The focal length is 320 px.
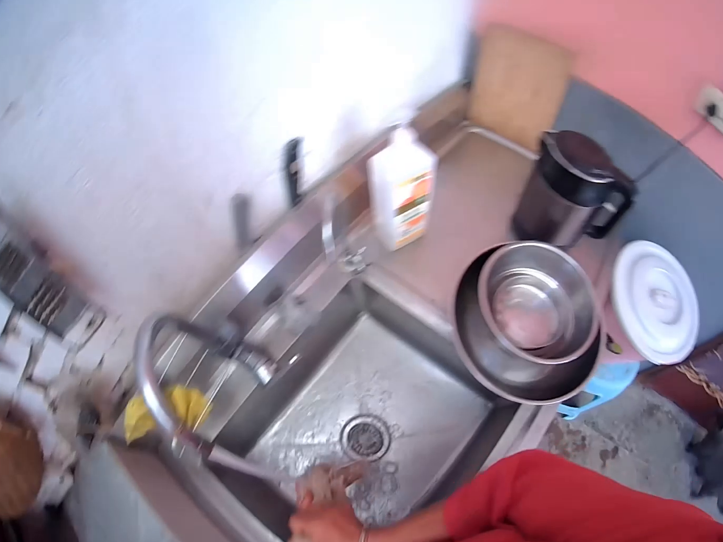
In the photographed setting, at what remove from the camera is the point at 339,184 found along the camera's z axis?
0.665 m

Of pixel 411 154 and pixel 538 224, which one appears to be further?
pixel 538 224

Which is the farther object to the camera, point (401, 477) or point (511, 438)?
point (401, 477)

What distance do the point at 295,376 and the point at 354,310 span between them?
21.4 cm

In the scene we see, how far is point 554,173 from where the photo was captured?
510 mm

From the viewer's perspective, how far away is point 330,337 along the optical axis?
0.744 meters

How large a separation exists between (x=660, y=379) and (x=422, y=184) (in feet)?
6.064

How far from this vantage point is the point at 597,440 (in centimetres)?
110.3

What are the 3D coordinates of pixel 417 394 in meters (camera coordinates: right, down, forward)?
(0.128, 0.295, 0.721)

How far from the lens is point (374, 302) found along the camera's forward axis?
2.645 feet

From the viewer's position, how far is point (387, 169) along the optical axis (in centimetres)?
50.8

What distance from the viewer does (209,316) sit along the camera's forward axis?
0.501 m

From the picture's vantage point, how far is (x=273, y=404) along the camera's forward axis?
2.414ft

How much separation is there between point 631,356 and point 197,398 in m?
1.201

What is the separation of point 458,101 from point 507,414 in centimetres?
84.2

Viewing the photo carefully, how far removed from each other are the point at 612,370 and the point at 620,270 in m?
0.418

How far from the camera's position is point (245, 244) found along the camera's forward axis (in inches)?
20.91

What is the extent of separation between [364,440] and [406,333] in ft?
0.931

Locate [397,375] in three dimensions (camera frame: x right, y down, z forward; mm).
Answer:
(86, 257, 757)

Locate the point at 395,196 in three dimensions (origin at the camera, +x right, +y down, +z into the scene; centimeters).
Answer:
(5.6, -12.6, 53.4)
